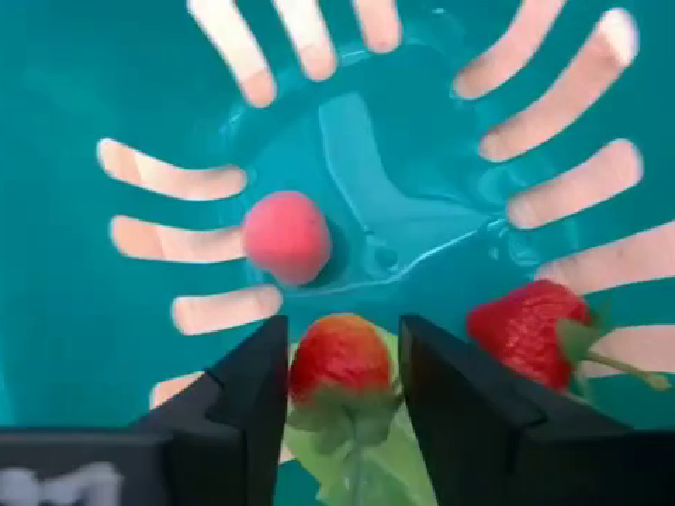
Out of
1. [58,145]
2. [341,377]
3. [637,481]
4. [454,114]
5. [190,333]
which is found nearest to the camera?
[637,481]

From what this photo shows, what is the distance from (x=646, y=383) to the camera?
0.135 m

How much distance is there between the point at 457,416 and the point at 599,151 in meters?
0.102

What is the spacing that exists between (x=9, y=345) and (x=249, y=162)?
11.9 cm

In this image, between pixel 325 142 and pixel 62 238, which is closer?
pixel 62 238

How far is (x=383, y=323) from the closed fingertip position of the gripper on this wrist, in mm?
63

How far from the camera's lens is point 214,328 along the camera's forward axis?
6.37 inches

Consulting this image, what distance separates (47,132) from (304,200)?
0.084 m

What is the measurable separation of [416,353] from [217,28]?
133mm

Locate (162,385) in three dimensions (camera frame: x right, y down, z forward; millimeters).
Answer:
(-52, 39, 129)

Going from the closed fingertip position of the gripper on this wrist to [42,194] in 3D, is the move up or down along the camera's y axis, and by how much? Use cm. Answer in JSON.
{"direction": "up", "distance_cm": 3.4}

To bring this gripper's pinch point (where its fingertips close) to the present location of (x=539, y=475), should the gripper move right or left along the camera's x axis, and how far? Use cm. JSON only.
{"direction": "right", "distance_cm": 2.3}

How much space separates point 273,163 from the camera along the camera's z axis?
187 mm

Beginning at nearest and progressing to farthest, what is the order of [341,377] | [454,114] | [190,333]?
[341,377], [190,333], [454,114]

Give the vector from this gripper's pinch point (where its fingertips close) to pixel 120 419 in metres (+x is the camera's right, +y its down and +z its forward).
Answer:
(-0.056, 0.023, 0.000)

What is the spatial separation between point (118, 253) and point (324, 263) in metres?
0.072

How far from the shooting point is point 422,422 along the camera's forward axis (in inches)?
3.53

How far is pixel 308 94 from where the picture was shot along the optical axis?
0.185m

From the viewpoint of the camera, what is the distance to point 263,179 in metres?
0.187

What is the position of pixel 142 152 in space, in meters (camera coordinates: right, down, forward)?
(-0.069, -0.035, 0.154)

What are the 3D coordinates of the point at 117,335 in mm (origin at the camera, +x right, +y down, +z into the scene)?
(-61, 23, 120)

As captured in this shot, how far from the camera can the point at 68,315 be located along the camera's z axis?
0.346ft

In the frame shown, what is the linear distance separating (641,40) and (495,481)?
10.4cm

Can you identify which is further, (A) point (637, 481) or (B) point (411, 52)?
(B) point (411, 52)

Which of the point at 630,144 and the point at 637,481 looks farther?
the point at 630,144

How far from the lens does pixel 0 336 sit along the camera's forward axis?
3.38 inches

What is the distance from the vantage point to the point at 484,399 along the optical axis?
0.219 ft
